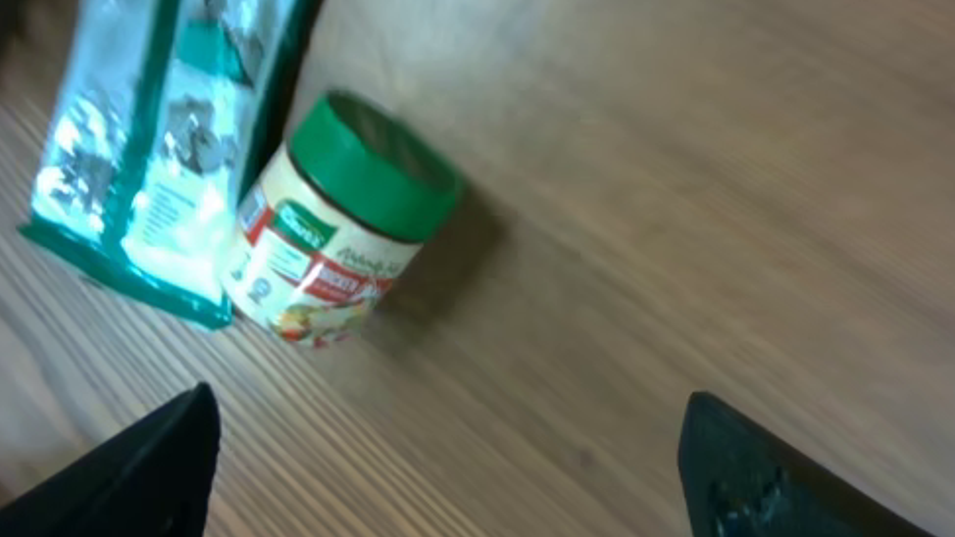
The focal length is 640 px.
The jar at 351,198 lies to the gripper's left.
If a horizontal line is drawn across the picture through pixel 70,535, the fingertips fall above it.
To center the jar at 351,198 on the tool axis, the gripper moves 0.034 m left and 0.023 m down.
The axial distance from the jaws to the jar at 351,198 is 0.127 m.
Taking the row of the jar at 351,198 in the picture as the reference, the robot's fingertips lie below it.
